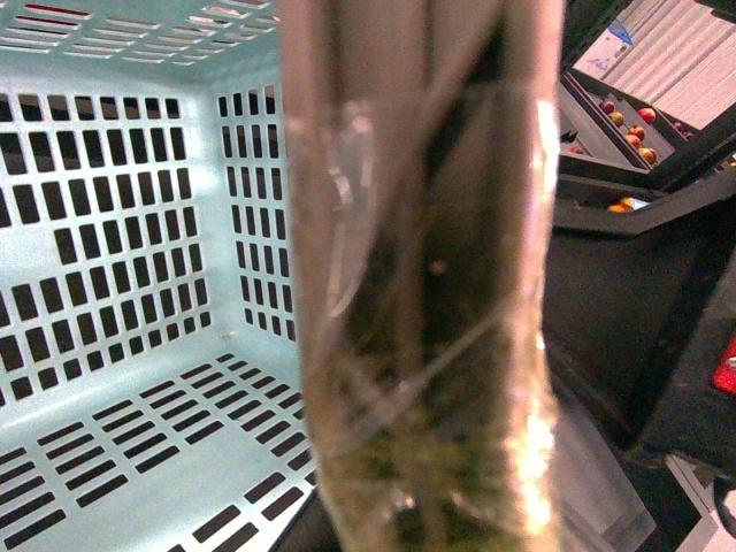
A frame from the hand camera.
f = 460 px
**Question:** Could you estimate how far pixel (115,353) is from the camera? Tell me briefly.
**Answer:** The camera is 310 millimeters from pixel (115,353).

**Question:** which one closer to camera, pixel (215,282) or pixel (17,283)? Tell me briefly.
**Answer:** The closer one is pixel (17,283).

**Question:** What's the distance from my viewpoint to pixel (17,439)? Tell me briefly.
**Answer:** Roughly 265 millimeters from the viewpoint.

